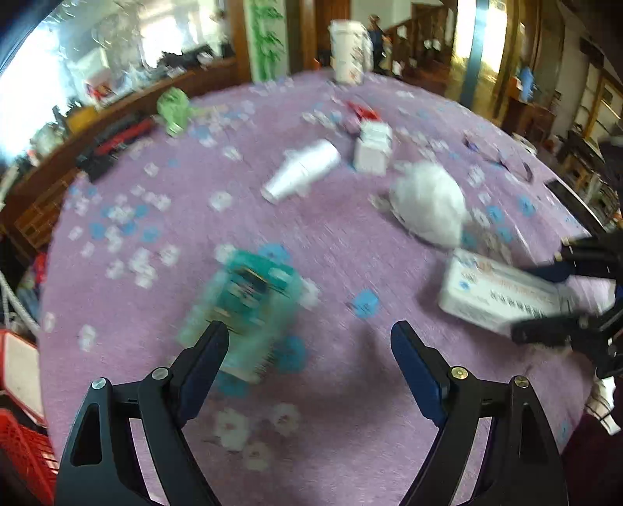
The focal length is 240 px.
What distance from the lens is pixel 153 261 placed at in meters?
0.182

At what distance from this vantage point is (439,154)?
273 mm

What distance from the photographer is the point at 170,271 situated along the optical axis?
0.577 ft

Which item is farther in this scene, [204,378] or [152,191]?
[152,191]

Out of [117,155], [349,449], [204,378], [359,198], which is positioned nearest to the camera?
[204,378]

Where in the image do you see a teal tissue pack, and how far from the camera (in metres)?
[245, 307], 0.138 metres

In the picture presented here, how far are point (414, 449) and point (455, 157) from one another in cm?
34.3

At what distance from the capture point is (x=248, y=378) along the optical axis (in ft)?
0.396

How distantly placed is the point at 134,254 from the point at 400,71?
3.651 metres

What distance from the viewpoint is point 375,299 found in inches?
6.22

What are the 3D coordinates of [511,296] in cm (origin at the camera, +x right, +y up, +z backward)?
(12.8, -2.4, -11.1)

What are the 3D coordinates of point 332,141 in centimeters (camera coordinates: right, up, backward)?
(3.0, 15.8, -29.2)

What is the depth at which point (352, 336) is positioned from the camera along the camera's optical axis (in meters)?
0.144

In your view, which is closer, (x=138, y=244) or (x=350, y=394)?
(x=350, y=394)

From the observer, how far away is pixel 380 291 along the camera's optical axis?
0.529ft

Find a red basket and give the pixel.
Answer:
[23,451]

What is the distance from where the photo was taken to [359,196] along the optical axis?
0.221 meters

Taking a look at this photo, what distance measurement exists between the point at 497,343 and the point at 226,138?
406 mm

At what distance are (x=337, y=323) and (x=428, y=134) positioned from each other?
335 mm
